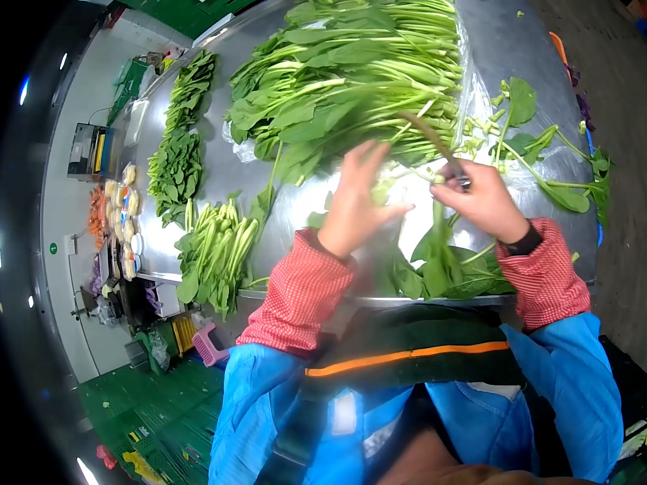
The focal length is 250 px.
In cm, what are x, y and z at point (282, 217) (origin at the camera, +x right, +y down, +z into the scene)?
(-10.7, -6.5, 63.7)

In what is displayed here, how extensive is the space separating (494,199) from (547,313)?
16.4 cm

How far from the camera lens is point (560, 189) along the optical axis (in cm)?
31.6

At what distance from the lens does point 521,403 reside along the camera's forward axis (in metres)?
0.114

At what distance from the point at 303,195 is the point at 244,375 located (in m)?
0.439

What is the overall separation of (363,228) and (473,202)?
134 mm

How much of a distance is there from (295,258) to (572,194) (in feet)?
1.718

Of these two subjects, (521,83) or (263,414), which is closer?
(263,414)

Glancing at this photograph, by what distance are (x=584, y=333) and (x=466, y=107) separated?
1.514 ft

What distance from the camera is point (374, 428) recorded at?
0.155 m

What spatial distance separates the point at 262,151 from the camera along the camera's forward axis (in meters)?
0.588

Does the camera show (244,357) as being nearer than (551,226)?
No

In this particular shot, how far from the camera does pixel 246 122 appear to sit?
507mm

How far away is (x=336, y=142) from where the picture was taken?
0.474 meters

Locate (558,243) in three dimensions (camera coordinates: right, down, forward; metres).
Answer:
(0.264, 0.001, 0.188)

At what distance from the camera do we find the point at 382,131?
442mm

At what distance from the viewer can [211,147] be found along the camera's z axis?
0.757m

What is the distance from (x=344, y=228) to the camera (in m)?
0.303

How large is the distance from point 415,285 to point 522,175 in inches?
12.61

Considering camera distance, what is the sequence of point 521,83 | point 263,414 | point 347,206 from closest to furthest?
1. point 263,414
2. point 347,206
3. point 521,83

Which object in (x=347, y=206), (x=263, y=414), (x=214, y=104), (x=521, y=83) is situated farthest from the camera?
(x=214, y=104)

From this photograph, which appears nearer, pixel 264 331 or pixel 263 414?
pixel 263 414

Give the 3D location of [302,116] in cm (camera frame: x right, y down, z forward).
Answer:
(-4.3, -21.2, 38.2)
